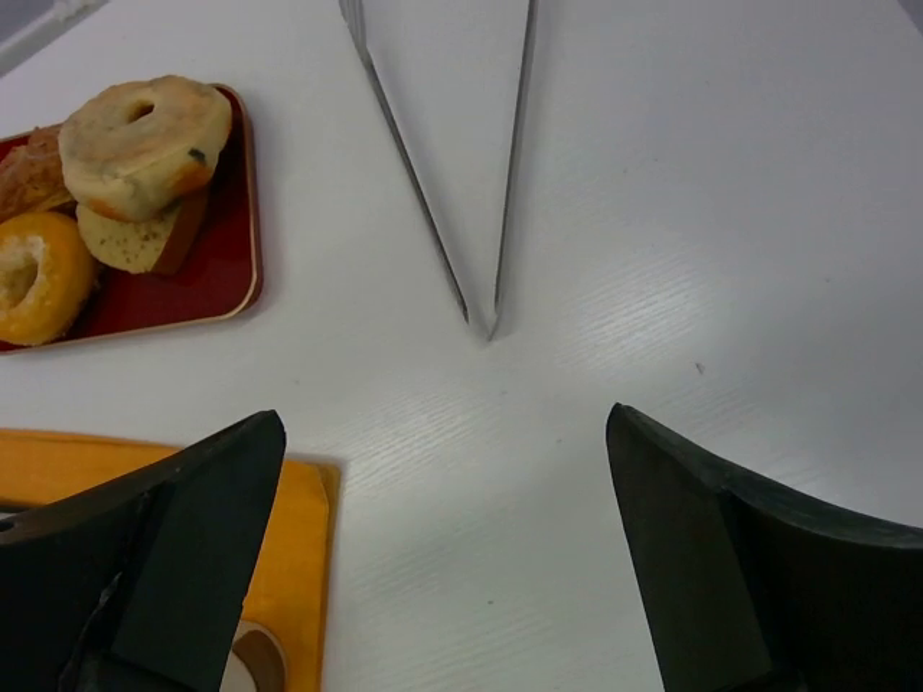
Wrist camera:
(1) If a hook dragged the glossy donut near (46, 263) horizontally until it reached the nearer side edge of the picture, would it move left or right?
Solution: left
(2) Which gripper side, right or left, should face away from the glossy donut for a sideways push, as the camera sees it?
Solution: right
